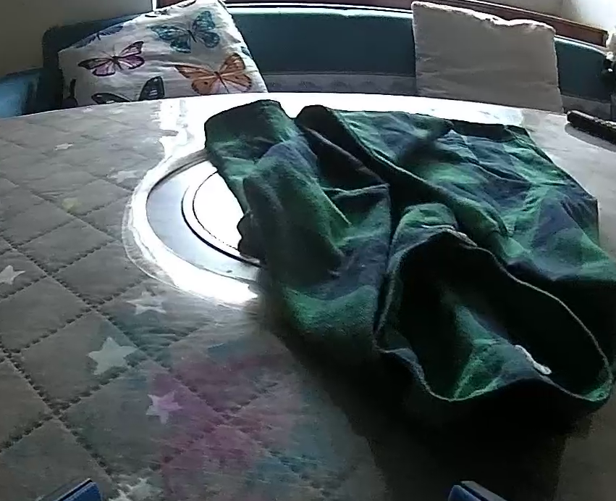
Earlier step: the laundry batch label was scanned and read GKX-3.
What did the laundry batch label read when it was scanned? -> The laundry batch label read GKX-3.
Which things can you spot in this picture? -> There is a green and navy plaid garment on a table, a butterfly-print pillow, a plain pale pillow, a teal bench seat and a dark object at the right edge.
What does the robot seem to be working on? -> Handling or folding a piece of clothing
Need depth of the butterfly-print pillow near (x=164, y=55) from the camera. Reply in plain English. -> Depth: 164.4 centimeters.
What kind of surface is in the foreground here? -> A table with a quilted, star-patterned covering
